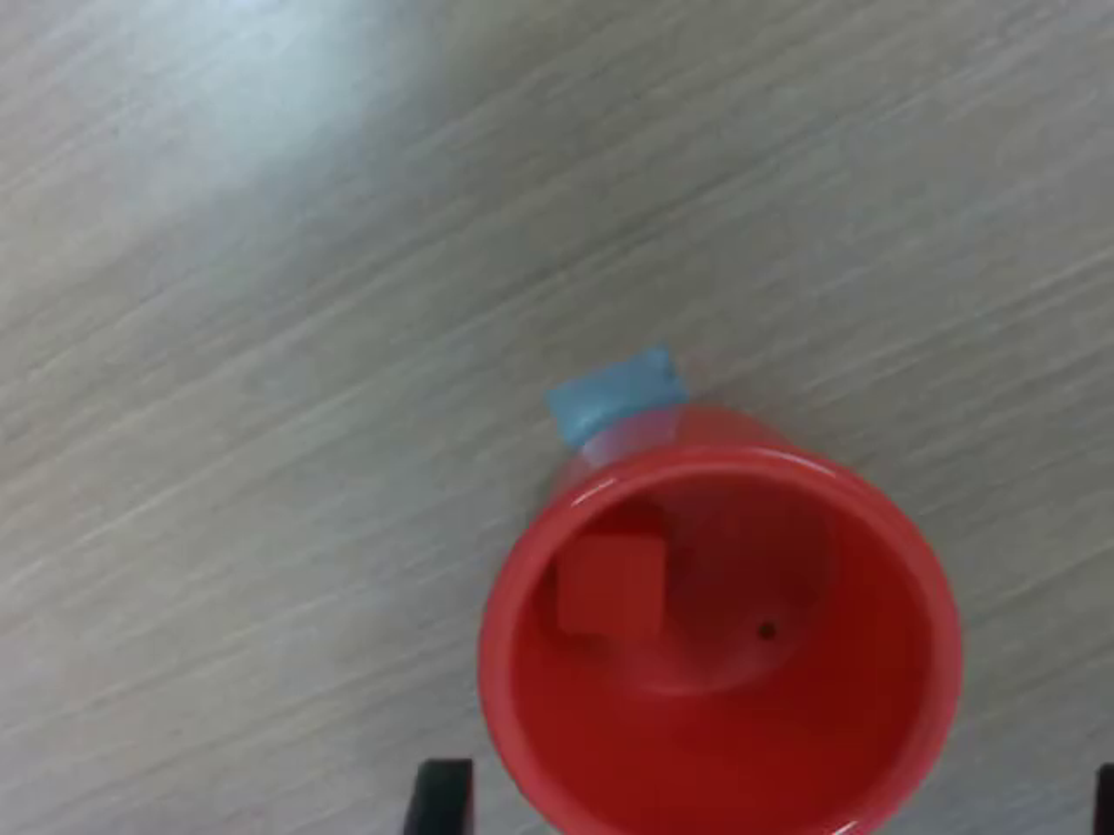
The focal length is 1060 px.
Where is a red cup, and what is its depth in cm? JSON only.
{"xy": [721, 635], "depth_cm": 28.3}
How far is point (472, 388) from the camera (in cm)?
27.6
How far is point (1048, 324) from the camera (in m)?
0.269
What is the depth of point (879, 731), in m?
0.228
